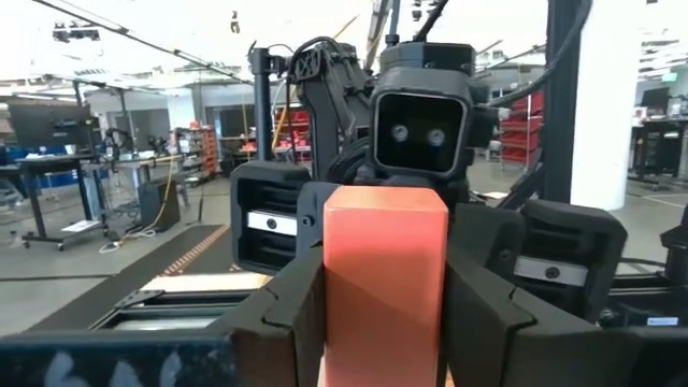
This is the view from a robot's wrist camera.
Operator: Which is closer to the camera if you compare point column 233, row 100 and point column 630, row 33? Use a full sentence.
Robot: For point column 233, row 100 versus point column 630, row 33, closer to the camera is point column 630, row 33.
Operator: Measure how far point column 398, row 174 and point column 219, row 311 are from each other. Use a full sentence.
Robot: The Euclidean distance from point column 398, row 174 to point column 219, row 311 measures 522 mm.
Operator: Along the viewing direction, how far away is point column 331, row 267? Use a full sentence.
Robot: The estimated depth of point column 331, row 267 from the camera is 87 mm.
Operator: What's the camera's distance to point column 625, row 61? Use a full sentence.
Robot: In camera coordinates, point column 625, row 61 has a depth of 3420 mm.
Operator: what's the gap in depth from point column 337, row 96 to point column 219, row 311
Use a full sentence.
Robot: The additional distance from the camera to point column 219, row 311, beyond point column 337, row 96, is 204 mm.
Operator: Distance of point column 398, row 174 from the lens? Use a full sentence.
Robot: The z-distance from the camera to point column 398, row 174 is 176 mm.
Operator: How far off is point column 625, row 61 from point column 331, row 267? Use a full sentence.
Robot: Taking depth into account, point column 331, row 267 and point column 625, row 61 are 4541 mm apart.
